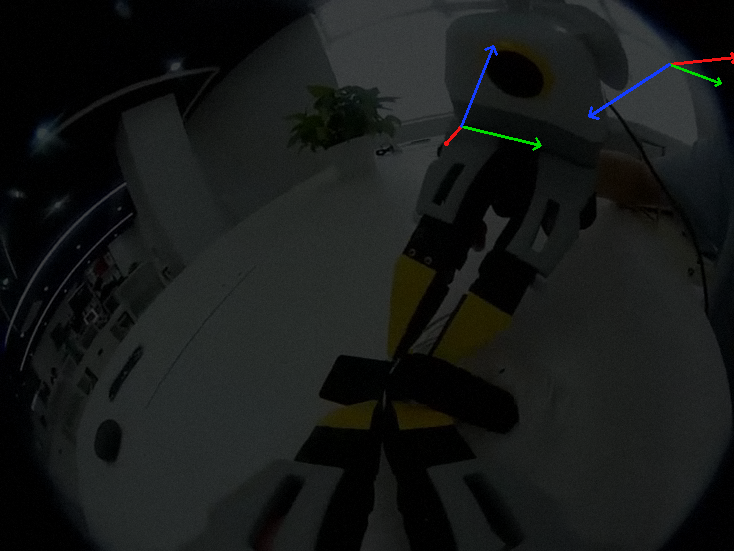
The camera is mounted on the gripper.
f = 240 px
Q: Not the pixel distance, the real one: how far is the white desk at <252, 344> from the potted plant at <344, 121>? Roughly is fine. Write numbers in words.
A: sixty-nine centimetres
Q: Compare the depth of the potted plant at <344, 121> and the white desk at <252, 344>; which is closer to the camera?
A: the white desk
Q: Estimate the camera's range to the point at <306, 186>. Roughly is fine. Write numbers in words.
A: ninety-eight centimetres
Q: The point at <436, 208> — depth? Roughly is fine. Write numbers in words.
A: eleven centimetres
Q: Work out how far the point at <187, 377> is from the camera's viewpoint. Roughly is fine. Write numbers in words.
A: nineteen centimetres
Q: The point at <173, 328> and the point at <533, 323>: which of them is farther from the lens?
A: the point at <173, 328>
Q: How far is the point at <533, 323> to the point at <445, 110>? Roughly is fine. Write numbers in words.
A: two hundred thirty-five centimetres
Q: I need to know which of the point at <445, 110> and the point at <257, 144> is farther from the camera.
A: the point at <257, 144>
